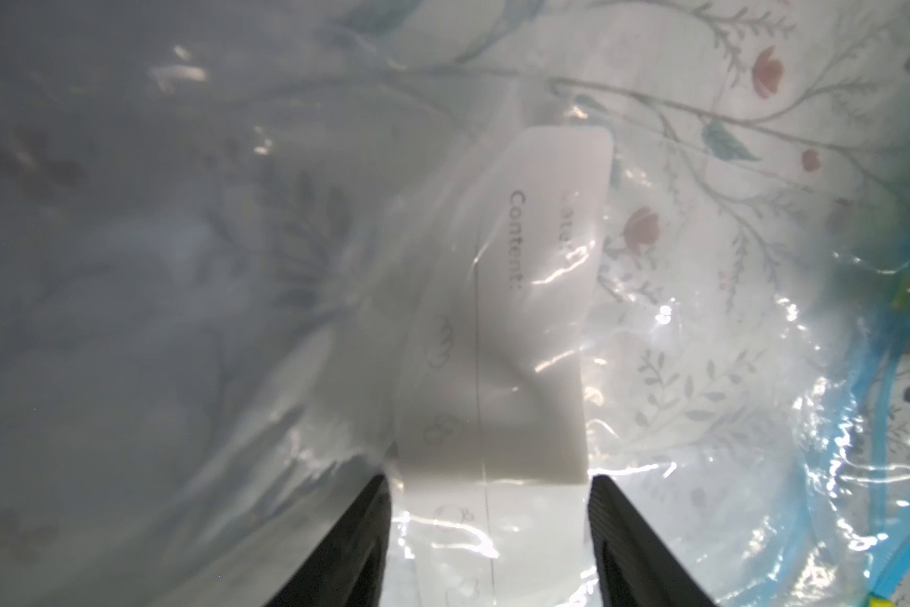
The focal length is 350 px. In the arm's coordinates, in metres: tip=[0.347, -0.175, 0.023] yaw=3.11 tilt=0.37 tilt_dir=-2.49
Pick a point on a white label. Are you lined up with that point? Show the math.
White label: at (490, 423)
Going straight down, the gripper lands at: (487, 477)
Error right in the image ≈ 0.000 m
Error up in the image ≈ 0.016 m
Image right, in the arm's axes = (cos(yaw), sin(yaw)) = (cos(3.11), sin(3.11)) = (-1.000, 0.032)
Image up, in the arm's axes = (-sin(yaw), cos(yaw)) = (-0.032, -1.000)
Move = error right · image right + error up · image up = 0.000 · (-1.000, 0.032) + 0.016 · (-0.032, -1.000) = (-0.001, -0.016) m
Goal = tip + move = (0.347, -0.175) + (-0.001, -0.016) = (0.346, -0.191) m
Length of the move = √((-0.001)² + (-0.016)²) = 0.016 m
Lined up (within 0.02 m)? 0.016 < 0.02, so yes
